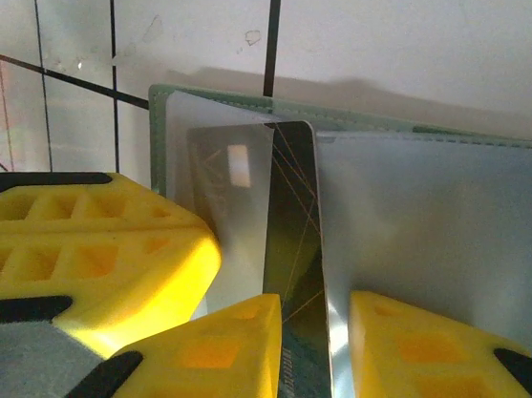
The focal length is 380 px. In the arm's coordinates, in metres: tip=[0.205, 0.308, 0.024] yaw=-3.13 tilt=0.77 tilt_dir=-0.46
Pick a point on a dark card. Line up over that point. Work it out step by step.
Dark card: at (290, 217)
Going straight down, the gripper lands at: (315, 310)
Gap right in the image ≈ -0.007 m
Gap up in the image ≈ 0.023 m
Image right, in the arm's axes = (cos(yaw), sin(yaw)) = (cos(-3.13), sin(-3.13)) = (-1.000, -0.012)
Image up, in the arm's axes = (-sin(yaw), cos(yaw)) = (0.012, -1.000)
Move = gap right × image right + gap up × image up = -0.007 × (-1.000, -0.012) + 0.023 × (0.012, -1.000) = (0.007, -0.023) m
Target = tip + move = (0.205, 0.308) + (0.007, -0.023) = (0.212, 0.285) m
Length of the move = √(0.007² + (-0.023)²) = 0.024 m
Lined up before the move (within 0.02 m)? 0.024 ≥ 0.02, so no
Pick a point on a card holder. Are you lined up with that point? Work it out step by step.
Card holder: at (458, 217)
Going straight down, the gripper lands at: (315, 310)
Gap right in the image ≈ 0.031 m
Gap up in the image ≈ 0.028 m
Image right, in the arm's axes = (cos(yaw), sin(yaw)) = (cos(-3.13), sin(-3.13)) = (-1.000, -0.012)
Image up, in the arm's axes = (-sin(yaw), cos(yaw)) = (0.012, -1.000)
Move = gap right × image right + gap up × image up = 0.031 × (-1.000, -0.012) + 0.028 × (0.012, -1.000) = (-0.031, -0.028) m
Target = tip + move = (0.205, 0.308) + (-0.031, -0.028) = (0.174, 0.280) m
Length of the move = √((-0.031)² + (-0.028)²) = 0.042 m
Lined up (within 0.02 m)? 0.042 ≥ 0.02, so no
